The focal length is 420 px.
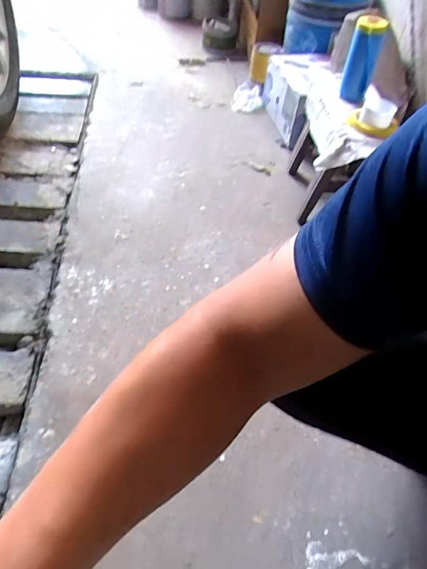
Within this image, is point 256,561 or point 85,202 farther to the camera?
point 85,202

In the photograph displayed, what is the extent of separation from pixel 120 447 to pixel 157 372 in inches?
1.95

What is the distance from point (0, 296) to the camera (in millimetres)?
866

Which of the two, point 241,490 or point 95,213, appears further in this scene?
point 95,213

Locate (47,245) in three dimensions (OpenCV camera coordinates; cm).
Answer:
(-38.2, -8.9, 97.1)

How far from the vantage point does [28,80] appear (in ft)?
5.022

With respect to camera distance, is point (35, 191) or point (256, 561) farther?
point (35, 191)

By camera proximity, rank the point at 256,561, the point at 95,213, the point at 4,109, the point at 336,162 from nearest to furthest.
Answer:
the point at 256,561 → the point at 336,162 → the point at 95,213 → the point at 4,109

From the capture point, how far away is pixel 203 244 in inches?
38.46

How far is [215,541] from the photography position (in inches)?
22.54

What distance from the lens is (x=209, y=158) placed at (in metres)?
1.246

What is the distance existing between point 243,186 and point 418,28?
68.1cm

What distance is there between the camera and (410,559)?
22.75 inches

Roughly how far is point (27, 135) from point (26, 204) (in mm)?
312

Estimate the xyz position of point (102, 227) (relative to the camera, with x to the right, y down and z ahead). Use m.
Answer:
(-0.260, -0.133, 0.987)

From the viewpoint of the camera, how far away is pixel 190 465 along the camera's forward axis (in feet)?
0.955

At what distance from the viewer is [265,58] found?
5.106ft

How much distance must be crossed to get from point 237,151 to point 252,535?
0.987 meters

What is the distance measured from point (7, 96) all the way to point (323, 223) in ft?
3.942

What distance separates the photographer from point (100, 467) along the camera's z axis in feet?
0.835

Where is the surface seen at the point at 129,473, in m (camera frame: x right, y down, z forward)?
(-0.052, 0.117, 0.261)

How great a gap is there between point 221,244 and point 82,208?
1.169 feet

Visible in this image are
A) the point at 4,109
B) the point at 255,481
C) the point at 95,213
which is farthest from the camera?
the point at 4,109
